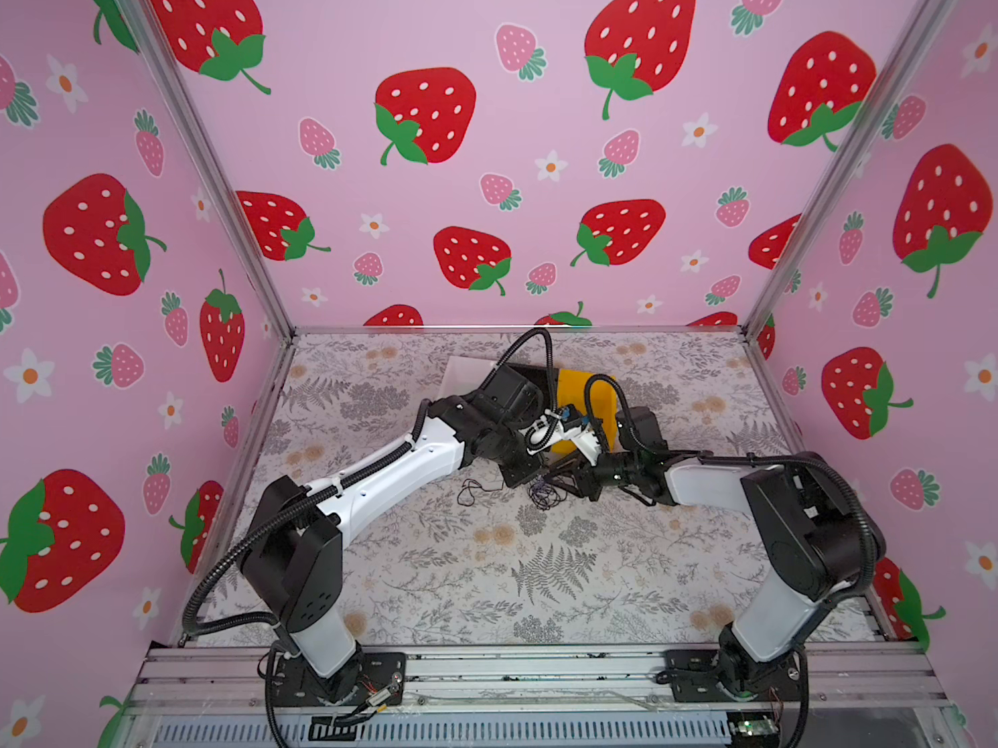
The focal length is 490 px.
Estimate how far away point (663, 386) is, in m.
1.129
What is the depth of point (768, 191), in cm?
99.7
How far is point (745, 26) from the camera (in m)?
0.780
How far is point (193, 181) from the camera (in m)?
0.921
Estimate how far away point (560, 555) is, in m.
0.878
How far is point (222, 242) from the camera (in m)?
1.018
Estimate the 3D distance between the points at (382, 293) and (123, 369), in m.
0.565
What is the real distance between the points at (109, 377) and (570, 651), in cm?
81.1
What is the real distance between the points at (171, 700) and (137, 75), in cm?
96.8
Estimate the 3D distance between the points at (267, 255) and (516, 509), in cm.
77.9
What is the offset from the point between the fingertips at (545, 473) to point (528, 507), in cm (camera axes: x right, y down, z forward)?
-2.9, 7.1, 3.0
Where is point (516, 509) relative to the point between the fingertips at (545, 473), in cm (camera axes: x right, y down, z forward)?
-5.3, 7.4, 2.9
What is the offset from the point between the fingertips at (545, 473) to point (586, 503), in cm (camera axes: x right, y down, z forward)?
8.3, 6.5, 3.7
